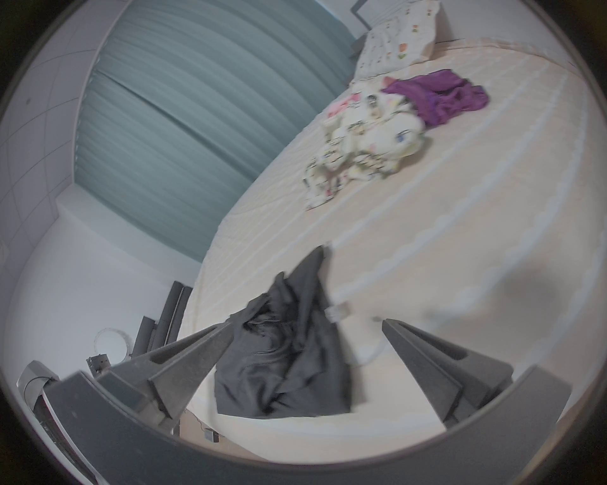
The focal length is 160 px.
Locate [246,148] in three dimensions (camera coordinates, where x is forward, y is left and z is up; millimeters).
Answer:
(1352, 525, 880)

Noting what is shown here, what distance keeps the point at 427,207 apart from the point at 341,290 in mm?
150

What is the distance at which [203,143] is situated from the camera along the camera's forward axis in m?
1.252

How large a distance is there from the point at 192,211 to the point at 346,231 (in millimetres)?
2093

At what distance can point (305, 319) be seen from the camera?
0.638ft

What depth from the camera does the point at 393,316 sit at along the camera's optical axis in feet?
0.470

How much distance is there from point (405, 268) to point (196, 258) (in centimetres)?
284.7

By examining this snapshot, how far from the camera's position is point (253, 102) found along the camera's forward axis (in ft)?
3.546

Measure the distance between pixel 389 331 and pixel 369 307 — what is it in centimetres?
9.6

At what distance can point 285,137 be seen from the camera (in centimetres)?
132.1

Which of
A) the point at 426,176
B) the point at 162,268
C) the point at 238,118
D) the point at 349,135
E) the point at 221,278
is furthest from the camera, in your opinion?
the point at 162,268

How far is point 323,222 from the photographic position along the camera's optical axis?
0.303m

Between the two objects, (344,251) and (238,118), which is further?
(238,118)

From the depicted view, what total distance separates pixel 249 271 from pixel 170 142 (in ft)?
5.676

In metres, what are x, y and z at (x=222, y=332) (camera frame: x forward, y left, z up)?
(0.077, 0.044, -0.049)

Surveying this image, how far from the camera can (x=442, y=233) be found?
0.467ft

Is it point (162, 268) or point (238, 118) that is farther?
point (162, 268)

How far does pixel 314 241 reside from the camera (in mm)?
297

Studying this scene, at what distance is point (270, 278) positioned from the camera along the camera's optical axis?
343mm

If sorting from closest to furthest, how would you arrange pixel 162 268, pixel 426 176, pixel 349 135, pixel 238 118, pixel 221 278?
pixel 426 176
pixel 349 135
pixel 221 278
pixel 238 118
pixel 162 268

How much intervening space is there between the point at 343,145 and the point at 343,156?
2.0 centimetres

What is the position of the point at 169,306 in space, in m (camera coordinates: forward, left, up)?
(1.730, 1.773, -0.843)

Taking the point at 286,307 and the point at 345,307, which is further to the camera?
the point at 286,307
